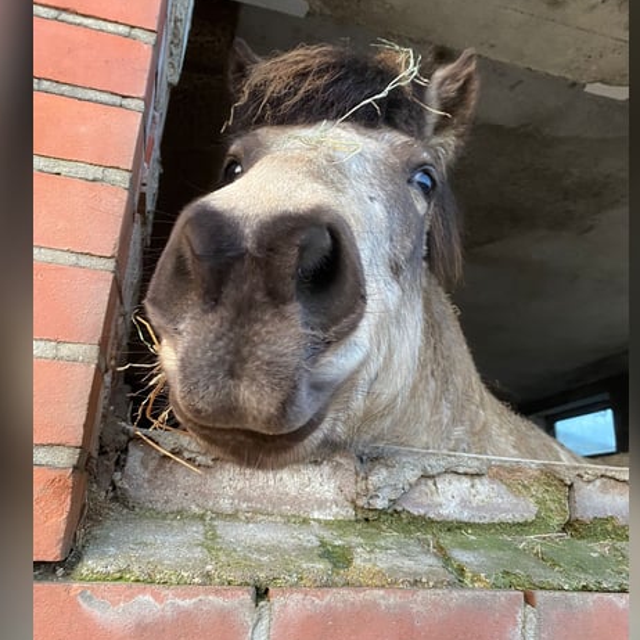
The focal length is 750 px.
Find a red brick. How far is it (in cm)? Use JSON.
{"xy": [396, 633], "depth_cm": 62.1}
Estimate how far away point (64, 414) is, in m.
0.585
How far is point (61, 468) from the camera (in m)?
0.576
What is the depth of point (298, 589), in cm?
61.0
